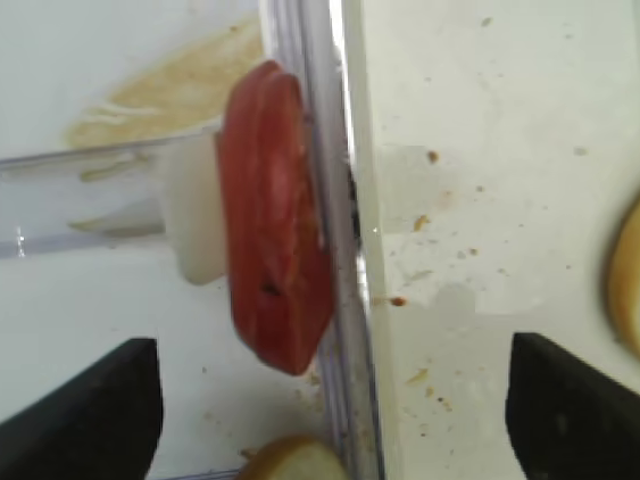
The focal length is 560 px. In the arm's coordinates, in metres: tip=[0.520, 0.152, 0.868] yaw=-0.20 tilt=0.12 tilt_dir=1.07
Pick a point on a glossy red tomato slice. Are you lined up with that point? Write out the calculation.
Glossy red tomato slice: at (273, 267)
Spot straight below the gripper: (326, 294)
Gap right in the picture ≈ -0.014 m
Gap up in the picture ≈ 0.014 m
Picture right, in the arm's axes = (cos(yaw), sin(yaw)) = (cos(-0.20), sin(-0.20)) = (0.980, -0.199)
Picture up, in the arm's axes = (-sin(yaw), cos(yaw)) = (0.199, 0.980)
Move = gap right * picture right + gap up * picture up = -0.014 * (0.980, -0.199) + 0.014 * (0.199, 0.980) = (-0.011, 0.017) m
Goal = tip + move = (0.520, 0.152) + (-0.011, 0.017) = (0.509, 0.169) m
Distance to move = sqrt((-0.011)^2 + 0.017^2) = 0.02025 m
Lined up (within 0.02 m)? 0.02025 >= 0.02, so no
